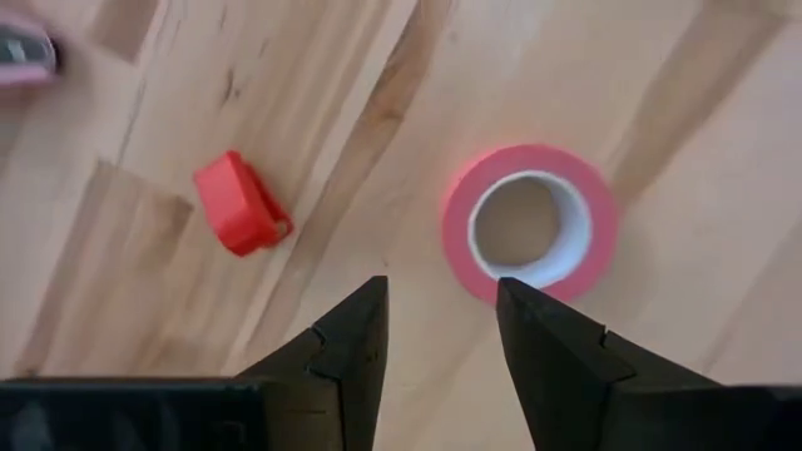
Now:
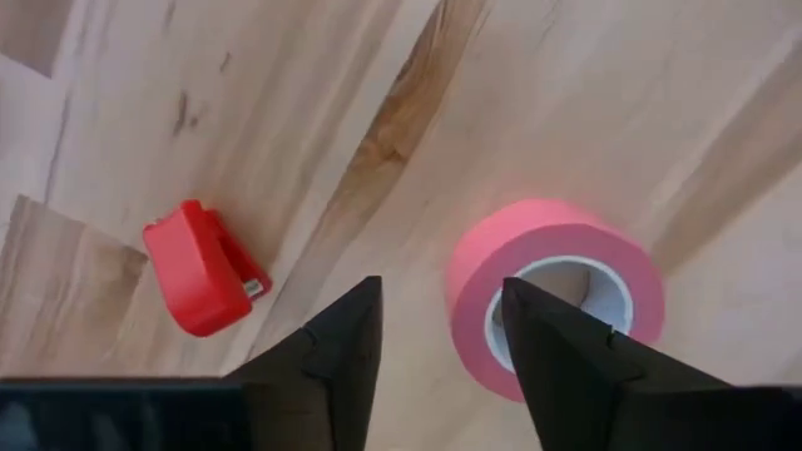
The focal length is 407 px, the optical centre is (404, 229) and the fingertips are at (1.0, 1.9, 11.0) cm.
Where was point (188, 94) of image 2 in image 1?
[234, 72]
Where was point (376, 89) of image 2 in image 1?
[375, 65]
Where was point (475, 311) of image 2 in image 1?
[459, 224]
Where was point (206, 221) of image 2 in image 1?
[244, 168]
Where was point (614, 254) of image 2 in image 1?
[569, 170]
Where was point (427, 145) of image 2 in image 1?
[418, 106]
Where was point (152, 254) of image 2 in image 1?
[201, 193]
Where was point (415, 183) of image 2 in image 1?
[410, 134]
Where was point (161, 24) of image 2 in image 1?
[217, 22]
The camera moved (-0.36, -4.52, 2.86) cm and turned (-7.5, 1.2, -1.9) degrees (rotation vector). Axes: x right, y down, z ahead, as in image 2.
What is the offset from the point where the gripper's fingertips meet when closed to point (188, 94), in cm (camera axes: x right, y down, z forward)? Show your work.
Match in image 1: (234, 72)
Lens distortion: small
Corrected for the turn = (234, 72) rotated by (7.5, -1.2, 1.9) degrees = (219, -1)
Shift in y = -1 - 94 = -95 px
Pixels from centre = -1 - 229 = -230 px
Depth = (focal length * move down - pixels from centre * move ahead) / shift = (407 * (-4.52) - (-230) * 2.86) / (-95) = (-1839.64 - (-657.8)) / (-95) = -1181.84 / (-95) = 12.4 cm
Right of the camera = (x - centre x) * depth / focal length = (188 - 404) * 12.4 / 407 = -6.6 cm
Down from the camera = (y - centre y) * depth / focal length = (94 - 229) * 12.4 / 407 = -4.1 cm
Offset = (right, down, depth) - fingertips = (-6.6, -4.1, 12.4) - (1.0, 1.9, 11.0) = (-7.6, -6.0, 1.4) cm
Between the fingers? no
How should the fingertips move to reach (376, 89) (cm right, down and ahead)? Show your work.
Match in image 1: (375, 65)
Lens distortion: small
Corrected for the turn = (375, 65) rotated by (7.5, -1.2, 1.9) degrees = (371, -2)
Shift in y = -2 - 89 = -91 px
Pixels from centre = -2 - 229 = -231 px
Depth = (focal length * move down - pixels from centre * move ahead) / shift = (407 * (-4.52) - (-231) * 2.86) / (-91) = (-1839.64 - (-660.66)) / (-91) = -1178.98 / (-91) = 13.0 cm
Right of the camera = (x - centre x) * depth / focal length = (376 - 404) * 13.0 / 407 = -0.9 cm
Down from the camera = (y - centre y) * depth / focal length = (89 - 229) * 13.0 / 407 = -4.5 cm
Offset = (right, down, depth) - fingertips = (-0.9, -4.5, 13.0) - (1.0, 1.9, 11.0) = (-1.9, -6.4, 2.0) cm
Between the fingers? no
